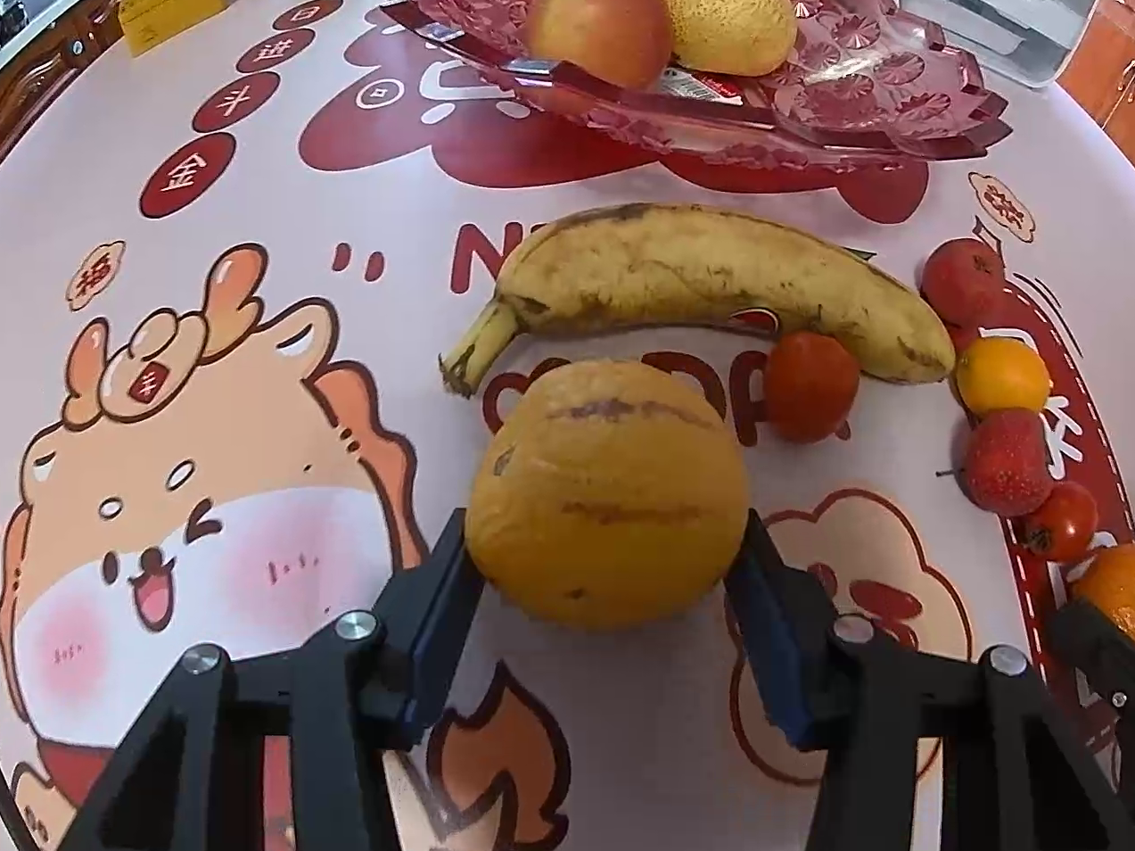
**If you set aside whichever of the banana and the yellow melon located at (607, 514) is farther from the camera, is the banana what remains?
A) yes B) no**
B

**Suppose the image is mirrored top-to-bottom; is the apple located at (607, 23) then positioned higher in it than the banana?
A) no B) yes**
A

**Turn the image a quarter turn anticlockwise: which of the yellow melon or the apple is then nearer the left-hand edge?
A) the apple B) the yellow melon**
A

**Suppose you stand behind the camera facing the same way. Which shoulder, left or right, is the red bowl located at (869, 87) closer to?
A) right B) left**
A

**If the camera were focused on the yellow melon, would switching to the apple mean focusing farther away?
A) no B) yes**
B

